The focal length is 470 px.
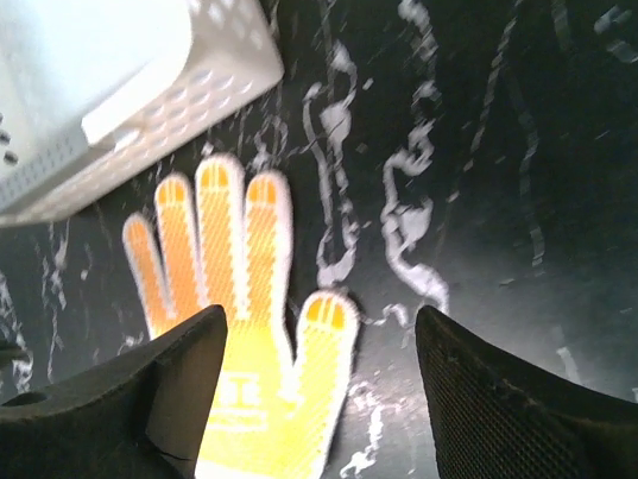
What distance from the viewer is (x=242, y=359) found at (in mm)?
262

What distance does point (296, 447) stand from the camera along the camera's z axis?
24.9 centimetres

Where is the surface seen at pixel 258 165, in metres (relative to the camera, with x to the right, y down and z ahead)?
(-0.032, -0.039, 0.251)

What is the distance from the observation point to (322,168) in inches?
9.23

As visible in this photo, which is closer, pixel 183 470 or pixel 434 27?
pixel 183 470

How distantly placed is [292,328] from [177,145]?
4.76 inches

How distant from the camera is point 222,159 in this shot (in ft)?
0.836

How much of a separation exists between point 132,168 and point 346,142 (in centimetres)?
12.6

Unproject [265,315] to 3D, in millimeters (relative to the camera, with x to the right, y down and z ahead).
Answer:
(-29, 41, 252)

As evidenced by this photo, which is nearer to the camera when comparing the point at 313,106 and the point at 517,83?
the point at 517,83

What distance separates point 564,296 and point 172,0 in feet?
0.616

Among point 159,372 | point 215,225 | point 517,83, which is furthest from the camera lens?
point 215,225

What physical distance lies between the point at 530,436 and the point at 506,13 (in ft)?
0.590

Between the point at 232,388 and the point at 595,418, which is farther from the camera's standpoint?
the point at 232,388

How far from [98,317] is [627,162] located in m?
0.319

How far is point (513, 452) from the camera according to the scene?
0.072 meters

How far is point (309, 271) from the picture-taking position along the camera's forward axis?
0.244 meters

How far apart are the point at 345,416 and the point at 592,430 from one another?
0.207 m

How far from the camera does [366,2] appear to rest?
0.709 ft

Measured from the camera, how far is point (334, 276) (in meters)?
0.237

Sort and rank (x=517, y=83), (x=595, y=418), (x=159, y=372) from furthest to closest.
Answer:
1. (x=517, y=83)
2. (x=159, y=372)
3. (x=595, y=418)

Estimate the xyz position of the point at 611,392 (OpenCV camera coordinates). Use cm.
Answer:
(12.1, 6.4, 18.7)

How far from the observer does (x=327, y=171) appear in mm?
233
